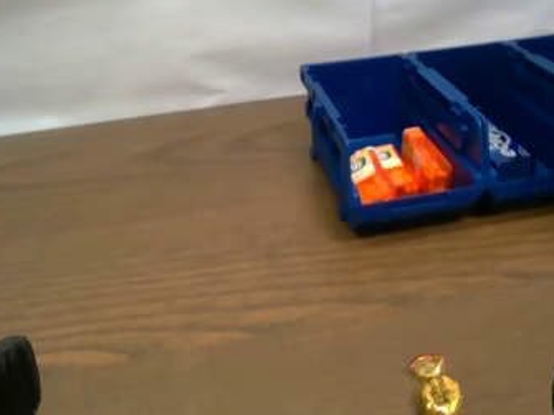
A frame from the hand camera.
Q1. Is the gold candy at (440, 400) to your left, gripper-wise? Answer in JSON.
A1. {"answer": false}

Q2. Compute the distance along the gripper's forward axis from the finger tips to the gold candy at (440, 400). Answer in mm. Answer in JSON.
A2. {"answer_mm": 121}

